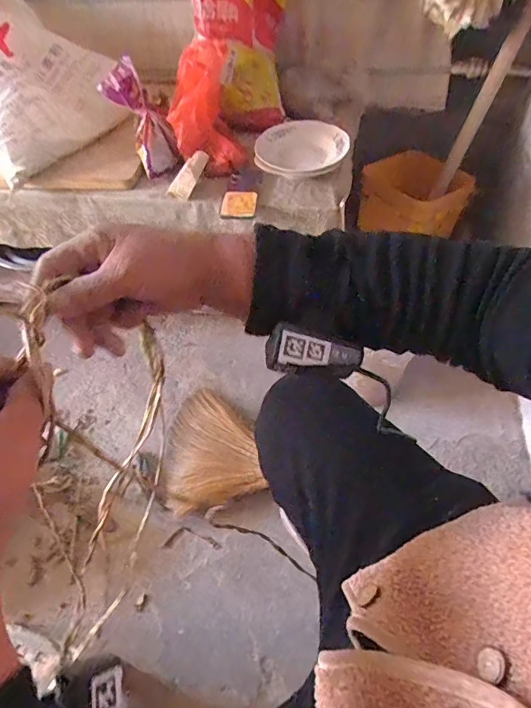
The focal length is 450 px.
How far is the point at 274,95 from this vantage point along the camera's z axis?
50.41 inches

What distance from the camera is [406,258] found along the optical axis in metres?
0.319

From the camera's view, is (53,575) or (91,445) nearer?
(53,575)

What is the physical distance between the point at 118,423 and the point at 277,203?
699mm

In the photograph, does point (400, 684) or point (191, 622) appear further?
point (191, 622)

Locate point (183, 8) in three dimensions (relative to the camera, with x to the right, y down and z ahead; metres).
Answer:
(-0.236, -1.000, 1.300)

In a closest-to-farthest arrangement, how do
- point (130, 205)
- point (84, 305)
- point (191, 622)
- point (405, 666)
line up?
point (405, 666)
point (84, 305)
point (191, 622)
point (130, 205)

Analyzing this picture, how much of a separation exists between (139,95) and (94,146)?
186 millimetres

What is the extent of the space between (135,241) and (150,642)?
851 millimetres

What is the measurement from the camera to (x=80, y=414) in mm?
1262

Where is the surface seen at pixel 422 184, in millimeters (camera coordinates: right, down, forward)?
(482, -521, 1381)

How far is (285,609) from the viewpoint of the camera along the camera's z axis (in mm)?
897

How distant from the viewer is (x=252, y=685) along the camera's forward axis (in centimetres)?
79.7

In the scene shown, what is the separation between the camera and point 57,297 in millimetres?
303

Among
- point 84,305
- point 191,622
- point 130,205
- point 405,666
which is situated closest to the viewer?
point 405,666

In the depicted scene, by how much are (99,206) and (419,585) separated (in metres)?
1.093

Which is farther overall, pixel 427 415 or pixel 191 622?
pixel 427 415

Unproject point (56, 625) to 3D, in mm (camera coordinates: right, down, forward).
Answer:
(-421, 546, 905)

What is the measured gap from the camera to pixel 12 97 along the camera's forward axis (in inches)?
42.99

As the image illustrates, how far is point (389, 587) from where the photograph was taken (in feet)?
0.964

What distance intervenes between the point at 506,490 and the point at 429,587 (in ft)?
2.742

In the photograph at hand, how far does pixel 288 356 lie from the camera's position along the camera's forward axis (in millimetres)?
321

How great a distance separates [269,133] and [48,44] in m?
0.775
